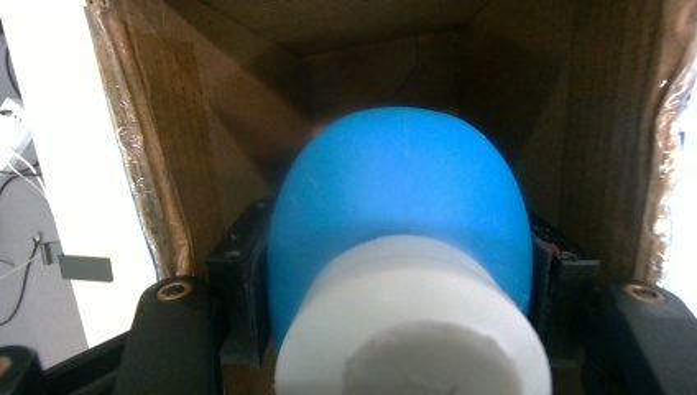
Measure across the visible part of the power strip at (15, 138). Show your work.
Real span ≈ 19.2 cm
Edges: (15, 99), (15, 167)
Span in the image = 167 - 99 = 68 px
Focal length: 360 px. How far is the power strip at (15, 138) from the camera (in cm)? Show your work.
Depth = focal length * real span / span in the image = 360 * 19.2 / 68 = 101.6 cm
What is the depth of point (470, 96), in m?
0.179
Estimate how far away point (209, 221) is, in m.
0.078
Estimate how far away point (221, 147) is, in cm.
10.2
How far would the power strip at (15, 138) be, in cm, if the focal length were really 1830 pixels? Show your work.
Depth = focal length * real span / span in the image = 1830 * 19.2 / 68 = 516.7 cm
